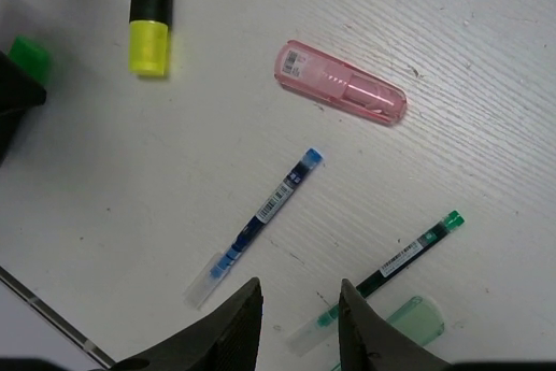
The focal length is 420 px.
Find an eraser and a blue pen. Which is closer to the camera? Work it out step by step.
Eraser: at (341, 82), depth ≈ 25.3 cm
Blue pen: at (255, 224), depth ≈ 28.1 cm
Comparison: 25.3 < 28.1
Closer to the camera: eraser
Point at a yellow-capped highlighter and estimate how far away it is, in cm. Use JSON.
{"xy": [150, 25], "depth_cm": 28.0}
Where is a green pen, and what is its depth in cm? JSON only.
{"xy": [398, 258], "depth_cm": 26.0}
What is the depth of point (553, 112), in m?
0.24
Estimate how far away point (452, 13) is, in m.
0.24
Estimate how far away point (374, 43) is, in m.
0.26
